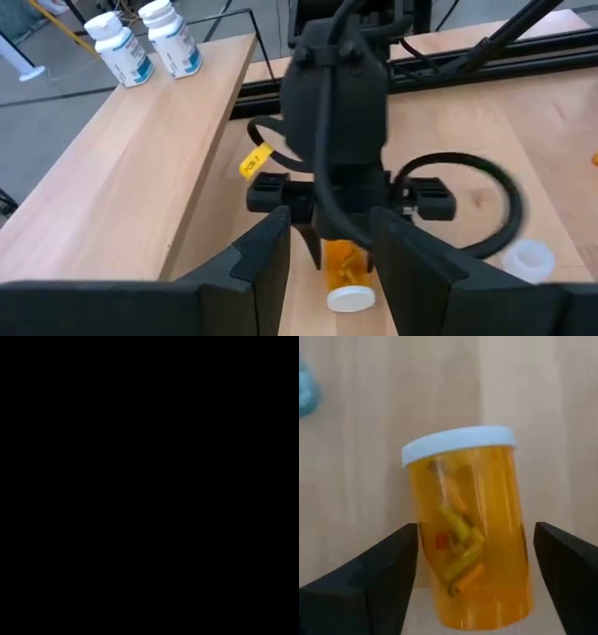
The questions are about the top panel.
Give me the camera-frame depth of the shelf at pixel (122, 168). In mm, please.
The distance from the camera to the shelf at pixel (122, 168) is 300 millimeters.
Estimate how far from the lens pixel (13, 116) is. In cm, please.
The distance between the lens and pixel (13, 116) is 283.1 centimeters.
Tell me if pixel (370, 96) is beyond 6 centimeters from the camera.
Yes
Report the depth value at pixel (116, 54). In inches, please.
In camera coordinates, pixel (116, 54) has a depth of 14.9 inches.
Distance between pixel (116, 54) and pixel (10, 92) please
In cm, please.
Pixel (10, 92) lies at a distance from pixel (116, 54) of about 409.1 centimeters.
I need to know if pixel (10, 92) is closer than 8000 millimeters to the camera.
Yes
